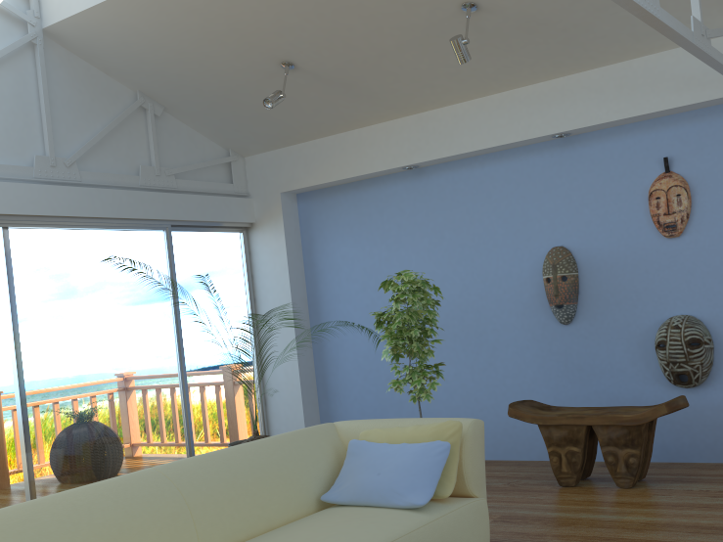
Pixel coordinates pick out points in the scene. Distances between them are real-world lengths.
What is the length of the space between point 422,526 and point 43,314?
3350 mm

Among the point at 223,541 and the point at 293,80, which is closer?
the point at 223,541

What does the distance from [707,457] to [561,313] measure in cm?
130

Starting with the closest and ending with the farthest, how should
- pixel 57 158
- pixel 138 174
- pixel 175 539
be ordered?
pixel 175 539, pixel 57 158, pixel 138 174

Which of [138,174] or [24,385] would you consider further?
[138,174]

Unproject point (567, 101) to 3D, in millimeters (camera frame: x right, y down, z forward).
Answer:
(1338, -1098, 5619)

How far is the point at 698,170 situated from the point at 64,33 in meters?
4.20

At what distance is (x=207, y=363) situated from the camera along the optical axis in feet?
22.3

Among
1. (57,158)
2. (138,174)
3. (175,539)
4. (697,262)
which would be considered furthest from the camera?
(138,174)

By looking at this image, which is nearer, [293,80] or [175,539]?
[175,539]

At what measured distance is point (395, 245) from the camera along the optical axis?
6.68 m

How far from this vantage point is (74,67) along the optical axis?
612cm

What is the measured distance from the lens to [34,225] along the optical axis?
18.6 ft

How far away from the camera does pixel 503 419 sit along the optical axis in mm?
6162

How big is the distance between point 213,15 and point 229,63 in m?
0.52

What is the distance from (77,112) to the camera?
240 inches

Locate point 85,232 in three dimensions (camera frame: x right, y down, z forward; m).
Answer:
(-1.87, -0.26, 5.99)

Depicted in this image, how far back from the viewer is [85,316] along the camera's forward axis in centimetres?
591

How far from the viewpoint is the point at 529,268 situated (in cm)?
602

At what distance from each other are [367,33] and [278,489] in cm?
306

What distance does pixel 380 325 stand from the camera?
5.56 metres

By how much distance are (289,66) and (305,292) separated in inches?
79.6

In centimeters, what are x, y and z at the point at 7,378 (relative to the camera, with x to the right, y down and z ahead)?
(-217, 66, 540)
